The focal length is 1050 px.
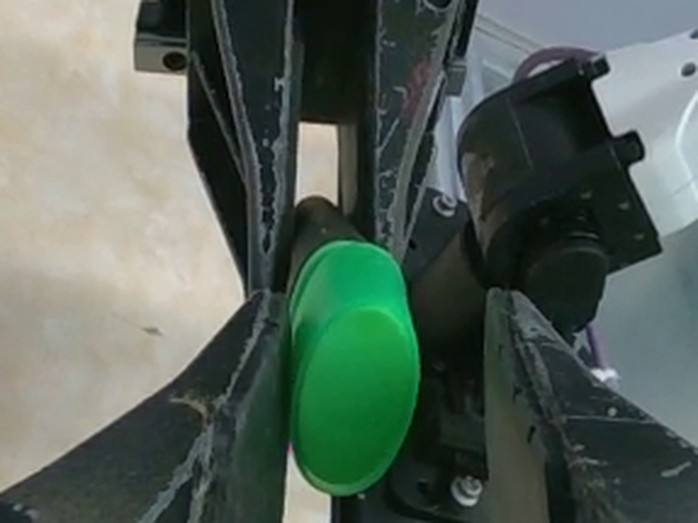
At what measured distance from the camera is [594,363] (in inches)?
22.33

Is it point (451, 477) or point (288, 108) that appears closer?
point (288, 108)

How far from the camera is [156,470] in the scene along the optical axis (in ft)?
0.282

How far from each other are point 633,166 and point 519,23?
0.378 metres

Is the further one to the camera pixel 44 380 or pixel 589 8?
pixel 589 8

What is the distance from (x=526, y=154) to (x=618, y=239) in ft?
0.163

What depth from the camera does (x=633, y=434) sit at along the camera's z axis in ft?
0.305

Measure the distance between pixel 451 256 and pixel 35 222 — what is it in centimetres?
18.0

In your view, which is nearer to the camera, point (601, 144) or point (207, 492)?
point (207, 492)

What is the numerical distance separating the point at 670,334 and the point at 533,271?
250 mm

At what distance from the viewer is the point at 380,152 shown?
0.196m

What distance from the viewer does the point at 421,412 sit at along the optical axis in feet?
1.564

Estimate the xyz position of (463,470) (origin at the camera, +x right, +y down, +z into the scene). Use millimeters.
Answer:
(50, 90, 465)

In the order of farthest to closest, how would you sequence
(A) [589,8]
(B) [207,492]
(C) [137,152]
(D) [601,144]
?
(A) [589,8], (C) [137,152], (D) [601,144], (B) [207,492]

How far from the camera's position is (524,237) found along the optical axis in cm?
41.2

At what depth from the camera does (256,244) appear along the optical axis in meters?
0.197

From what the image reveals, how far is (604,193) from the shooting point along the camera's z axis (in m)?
0.401

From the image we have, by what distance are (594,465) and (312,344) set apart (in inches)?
2.07

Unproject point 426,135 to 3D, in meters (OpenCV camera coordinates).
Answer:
(0.016, -0.026, 0.212)

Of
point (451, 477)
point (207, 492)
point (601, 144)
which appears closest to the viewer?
point (207, 492)

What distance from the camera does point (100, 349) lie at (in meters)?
0.425

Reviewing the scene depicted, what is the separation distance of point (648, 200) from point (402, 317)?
0.963 ft

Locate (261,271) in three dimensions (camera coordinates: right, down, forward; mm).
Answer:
(-16, 2, 196)
